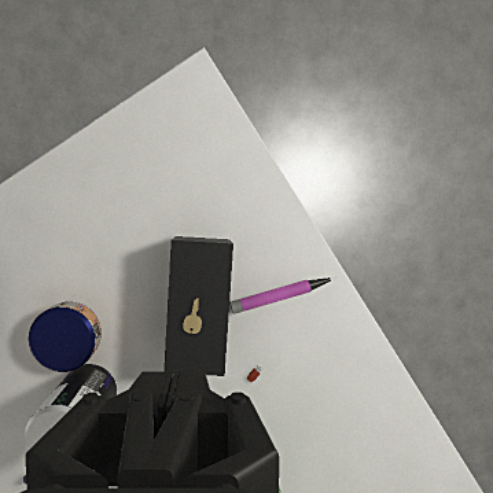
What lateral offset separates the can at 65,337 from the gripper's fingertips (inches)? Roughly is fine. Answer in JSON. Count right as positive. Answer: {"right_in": -7}
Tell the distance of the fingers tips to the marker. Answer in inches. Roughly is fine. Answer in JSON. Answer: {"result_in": 14}
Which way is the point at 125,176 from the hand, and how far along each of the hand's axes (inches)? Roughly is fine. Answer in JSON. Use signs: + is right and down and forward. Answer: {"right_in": -4, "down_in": -5, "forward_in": 13}
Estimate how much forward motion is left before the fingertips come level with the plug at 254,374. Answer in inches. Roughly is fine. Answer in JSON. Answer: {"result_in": 13}
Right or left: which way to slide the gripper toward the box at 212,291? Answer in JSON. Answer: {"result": "right"}
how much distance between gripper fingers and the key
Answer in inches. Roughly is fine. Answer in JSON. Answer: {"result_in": 11}
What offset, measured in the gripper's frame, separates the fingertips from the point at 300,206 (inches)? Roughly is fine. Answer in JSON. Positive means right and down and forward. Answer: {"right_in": 5, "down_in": -3, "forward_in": 14}
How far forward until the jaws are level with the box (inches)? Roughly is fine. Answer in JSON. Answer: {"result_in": 11}
